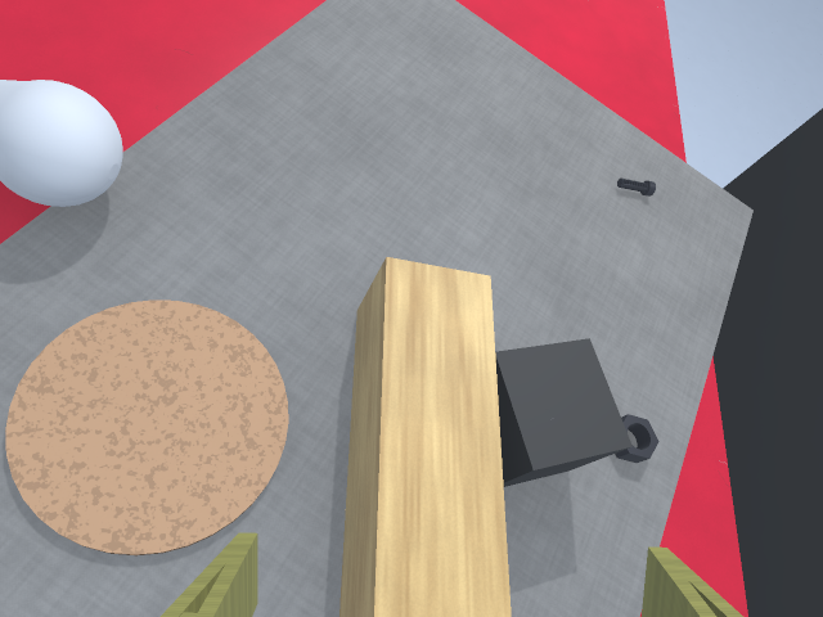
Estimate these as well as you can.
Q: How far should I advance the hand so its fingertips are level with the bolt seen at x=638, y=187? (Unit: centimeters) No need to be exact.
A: 26 centimeters
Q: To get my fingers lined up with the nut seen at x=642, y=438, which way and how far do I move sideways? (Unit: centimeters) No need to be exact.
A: 10 centimeters to the right
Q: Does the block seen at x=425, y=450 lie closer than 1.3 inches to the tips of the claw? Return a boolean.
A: False
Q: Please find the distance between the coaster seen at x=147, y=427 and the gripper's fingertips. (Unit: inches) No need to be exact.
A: 6 inches
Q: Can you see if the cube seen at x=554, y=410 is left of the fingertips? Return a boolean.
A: False
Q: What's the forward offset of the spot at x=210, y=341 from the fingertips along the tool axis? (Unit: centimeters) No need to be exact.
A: 12 centimeters
